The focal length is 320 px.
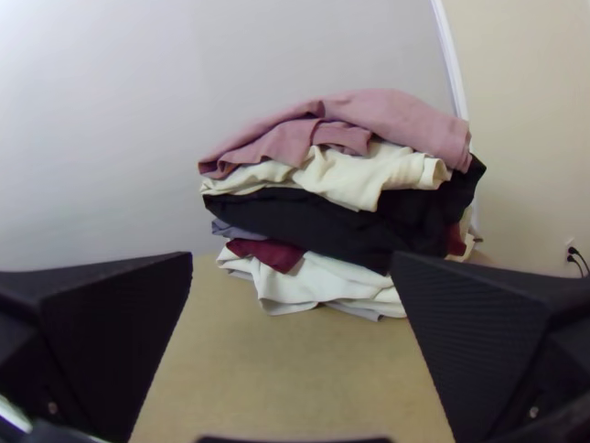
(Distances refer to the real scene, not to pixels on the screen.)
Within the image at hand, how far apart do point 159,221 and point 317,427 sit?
0.55m

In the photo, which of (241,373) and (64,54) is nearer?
(241,373)

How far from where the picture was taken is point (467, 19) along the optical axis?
56.1cm

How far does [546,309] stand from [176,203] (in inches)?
25.68

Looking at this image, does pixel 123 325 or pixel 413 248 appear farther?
pixel 413 248

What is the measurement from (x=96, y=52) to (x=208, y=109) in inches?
11.46

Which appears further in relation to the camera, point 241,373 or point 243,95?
point 243,95

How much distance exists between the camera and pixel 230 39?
0.54 m

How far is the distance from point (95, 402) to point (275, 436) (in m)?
0.19

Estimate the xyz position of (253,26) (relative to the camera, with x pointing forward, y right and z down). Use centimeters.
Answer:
(53.5, -8.4, -38.6)

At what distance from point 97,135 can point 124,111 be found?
0.08 meters

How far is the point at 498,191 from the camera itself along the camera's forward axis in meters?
0.71

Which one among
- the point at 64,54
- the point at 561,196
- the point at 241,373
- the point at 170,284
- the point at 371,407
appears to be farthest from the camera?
the point at 561,196

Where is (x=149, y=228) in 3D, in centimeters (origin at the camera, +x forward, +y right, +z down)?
(62.7, -31.2, 2.2)

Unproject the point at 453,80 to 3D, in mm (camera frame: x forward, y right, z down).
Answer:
(623, 379, -325)

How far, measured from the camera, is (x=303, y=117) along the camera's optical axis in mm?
306

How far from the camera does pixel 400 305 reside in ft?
0.88

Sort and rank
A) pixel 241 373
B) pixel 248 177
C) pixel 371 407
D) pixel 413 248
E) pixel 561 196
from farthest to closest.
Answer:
pixel 561 196
pixel 248 177
pixel 241 373
pixel 413 248
pixel 371 407

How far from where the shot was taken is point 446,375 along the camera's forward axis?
71 millimetres

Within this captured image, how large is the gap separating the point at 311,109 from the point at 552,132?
2.931 feet

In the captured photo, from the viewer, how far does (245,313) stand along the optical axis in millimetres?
364

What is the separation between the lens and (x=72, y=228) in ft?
1.97

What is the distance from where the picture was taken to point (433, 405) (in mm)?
182
